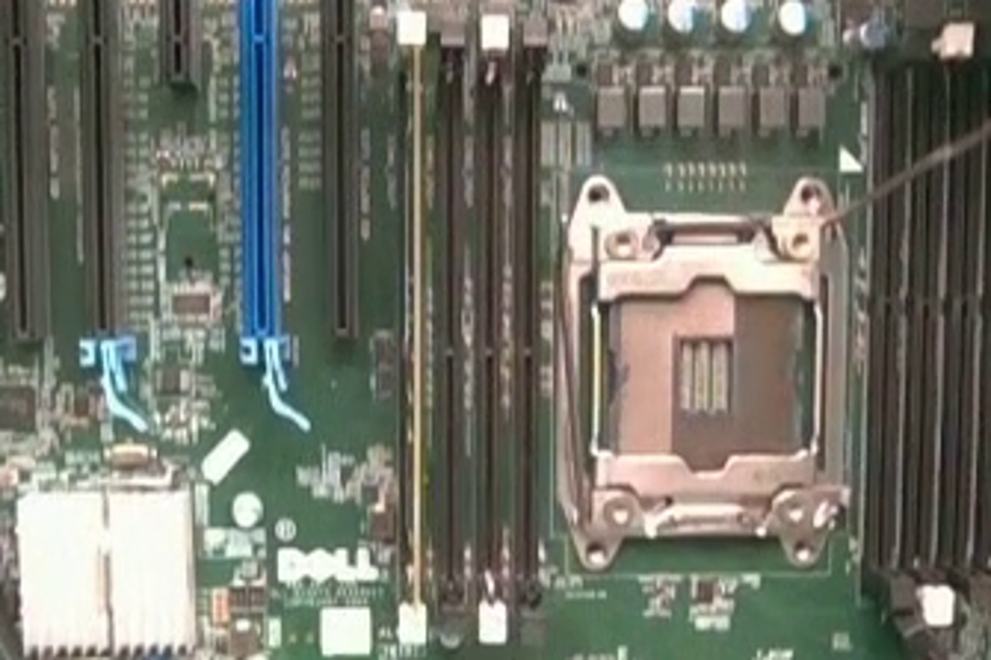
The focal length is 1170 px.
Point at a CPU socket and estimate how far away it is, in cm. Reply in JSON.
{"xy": [699, 318], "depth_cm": 30.7}
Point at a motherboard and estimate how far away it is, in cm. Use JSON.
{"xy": [474, 338], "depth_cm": 30.7}
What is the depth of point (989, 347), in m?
0.309
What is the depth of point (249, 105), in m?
0.294
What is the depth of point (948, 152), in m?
0.307
